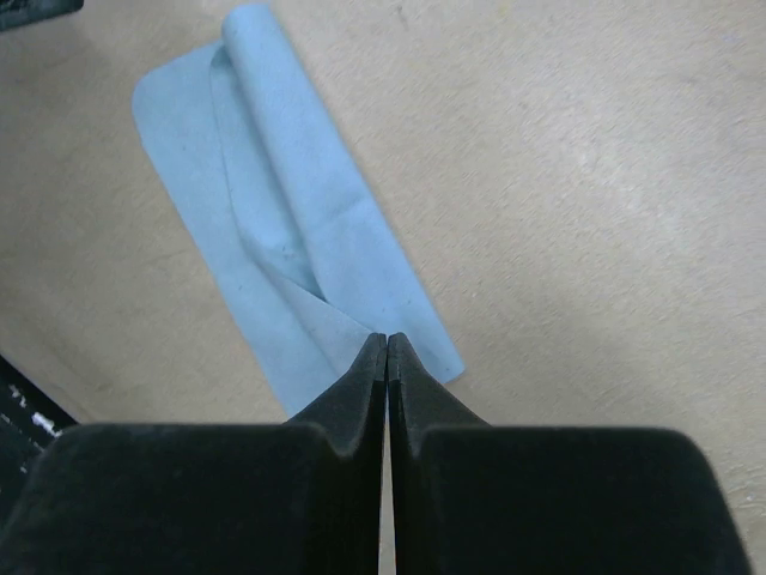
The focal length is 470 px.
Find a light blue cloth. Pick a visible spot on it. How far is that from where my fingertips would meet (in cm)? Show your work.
Where the fingertips would meet: at (387, 343), depth: about 15.0 cm
Light blue cloth: at (261, 179), depth: about 16.0 cm
Forward = object depth - fingertip depth = 16.0 - 15.0 = 1.0 cm
Right of the fingertips: about -4.3 cm
Down from the fingertips: about -5.5 cm
Straight-line distance = sqrt(forward^2 + right^2 + down^2) = sqrt(1.0^2 + (-4.3)^2 + (-5.5)^2) = 7.1 cm
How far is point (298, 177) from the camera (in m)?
0.154
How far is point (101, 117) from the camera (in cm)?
15.8
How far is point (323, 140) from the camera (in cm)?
15.4
